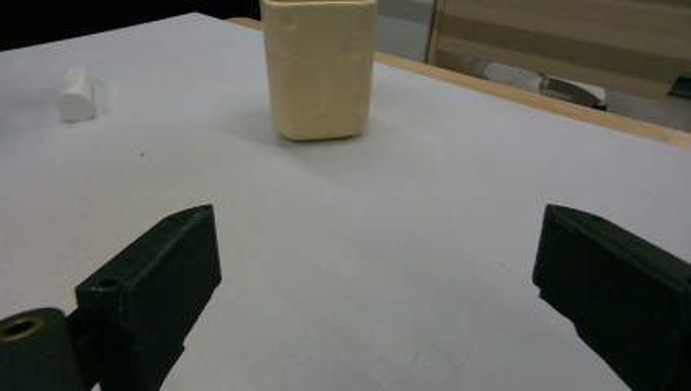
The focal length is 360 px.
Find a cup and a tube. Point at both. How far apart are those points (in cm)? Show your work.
Cup: pixel (321, 65), depth ~ 25.8 cm
Tube: pixel (77, 93), depth ~ 31.2 cm
Gap across the image ~ 22.1 cm
Depth gap = 31.2 - 25.8 = 5.4 cm
Straight-line distance = sqrt(gap across the image**2 + depth gap**2) = sqrt(22.1**2 + 5.4**2) = 22.8 cm
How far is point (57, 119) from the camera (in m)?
0.323
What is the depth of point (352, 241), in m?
0.218
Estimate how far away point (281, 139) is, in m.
0.307
